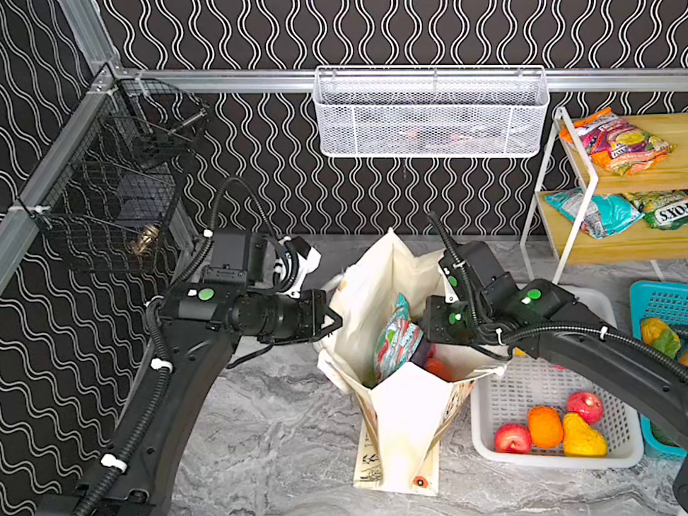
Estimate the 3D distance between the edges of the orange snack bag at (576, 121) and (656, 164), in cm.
14.9
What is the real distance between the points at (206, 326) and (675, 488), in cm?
48.7
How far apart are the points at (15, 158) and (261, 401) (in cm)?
53.0
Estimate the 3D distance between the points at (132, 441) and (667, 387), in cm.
48.0
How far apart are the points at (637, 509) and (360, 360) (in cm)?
51.5
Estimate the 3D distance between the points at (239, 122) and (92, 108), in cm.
25.8
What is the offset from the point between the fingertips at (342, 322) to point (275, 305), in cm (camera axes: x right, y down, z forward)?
-6.8, -2.8, -12.2
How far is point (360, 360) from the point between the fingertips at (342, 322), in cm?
15.0
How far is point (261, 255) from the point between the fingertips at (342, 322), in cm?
18.3
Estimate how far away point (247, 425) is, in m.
0.944
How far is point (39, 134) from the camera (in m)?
0.780
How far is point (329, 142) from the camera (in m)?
0.925
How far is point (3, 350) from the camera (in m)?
0.708
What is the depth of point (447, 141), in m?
0.913
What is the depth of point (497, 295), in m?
0.639
